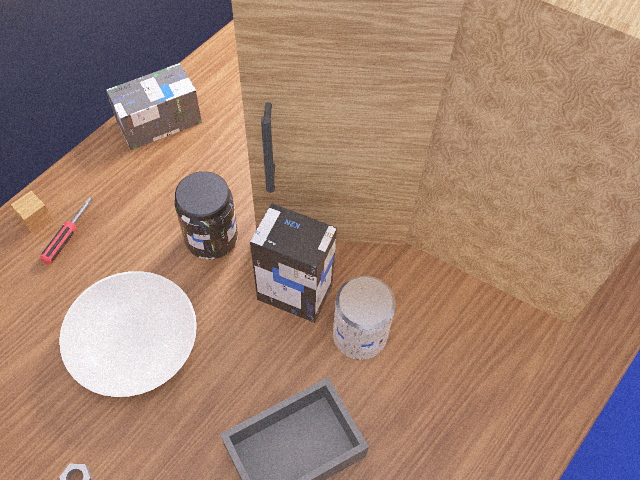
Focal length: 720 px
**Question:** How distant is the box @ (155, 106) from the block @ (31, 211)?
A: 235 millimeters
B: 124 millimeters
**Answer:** A

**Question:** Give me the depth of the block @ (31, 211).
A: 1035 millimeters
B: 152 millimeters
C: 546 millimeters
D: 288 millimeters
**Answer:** A

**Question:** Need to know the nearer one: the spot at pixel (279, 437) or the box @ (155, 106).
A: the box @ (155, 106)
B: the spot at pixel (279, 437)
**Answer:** B

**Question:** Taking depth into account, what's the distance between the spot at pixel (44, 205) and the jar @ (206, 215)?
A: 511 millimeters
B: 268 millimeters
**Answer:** B

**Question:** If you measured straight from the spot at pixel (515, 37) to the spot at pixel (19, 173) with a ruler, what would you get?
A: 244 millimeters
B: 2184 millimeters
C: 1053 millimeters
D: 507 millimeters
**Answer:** C

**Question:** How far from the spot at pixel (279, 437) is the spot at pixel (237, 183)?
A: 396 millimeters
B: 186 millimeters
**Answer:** A

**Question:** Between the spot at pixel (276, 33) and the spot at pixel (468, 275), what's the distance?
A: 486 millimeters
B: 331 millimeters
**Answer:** A

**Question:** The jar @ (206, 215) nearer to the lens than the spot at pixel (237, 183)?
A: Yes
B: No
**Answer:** A

